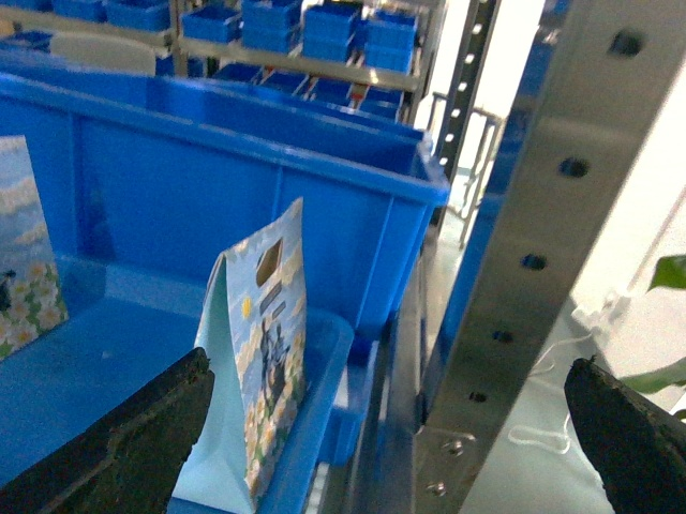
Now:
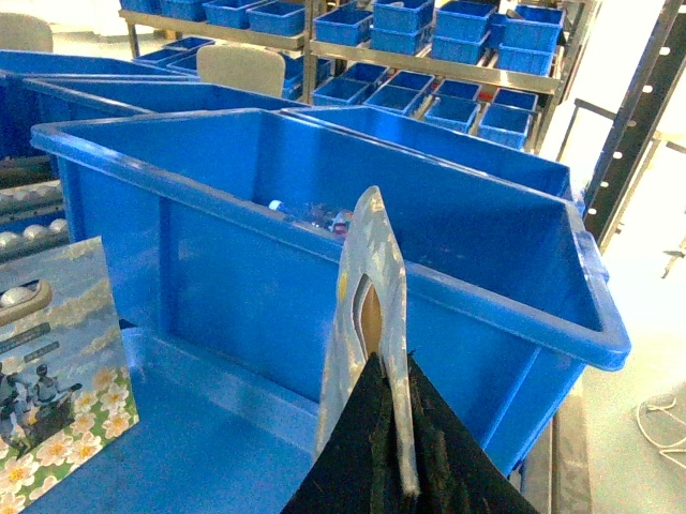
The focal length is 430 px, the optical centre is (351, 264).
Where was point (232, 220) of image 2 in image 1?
[145, 126]
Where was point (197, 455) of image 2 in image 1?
[130, 338]
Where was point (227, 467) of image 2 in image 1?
[159, 343]
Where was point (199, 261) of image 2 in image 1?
[115, 173]
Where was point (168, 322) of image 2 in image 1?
[85, 242]
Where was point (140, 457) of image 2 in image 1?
[77, 342]
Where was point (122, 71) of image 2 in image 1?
out of view
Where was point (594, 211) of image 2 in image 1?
[445, 161]
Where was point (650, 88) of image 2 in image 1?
[471, 59]
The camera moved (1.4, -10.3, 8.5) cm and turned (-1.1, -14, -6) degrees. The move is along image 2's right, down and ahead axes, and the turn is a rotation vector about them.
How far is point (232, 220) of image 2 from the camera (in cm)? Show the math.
Same point in image 1: (145, 126)
Lens distortion: small
Corrected for the turn = (145, 126) rotated by (1.1, 14, 6) degrees = (276, 114)
Disparity in y = 114 - 220 = -106 px
Pixels from centre = 114 - 264 = -150 px
Depth = (focal length × move down - pixels from centre × move ahead) / disparity = (430 × (-10.3) - (-150) × 8.5) / (-106) = (-4429 - (-1275)) / (-106) = -3154 / (-106) = 29.8 cm
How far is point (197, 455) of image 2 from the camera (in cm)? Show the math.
Same point in image 1: (130, 338)
Lens distortion: small
Corrected for the turn = (130, 338) rotated by (1.1, 14, 6) degrees = (245, 307)
Disparity in y = 307 - 455 = -148 px
Pixels from centre = 307 - 264 = 43 px
Depth = (focal length × move down - pixels from centre × move ahead) / disparity = (430 × (-10.3) - 43 × 8.5) / (-148) = (-4429 - 365.5) / (-148) = -4794.5 / (-148) = 32.4 cm
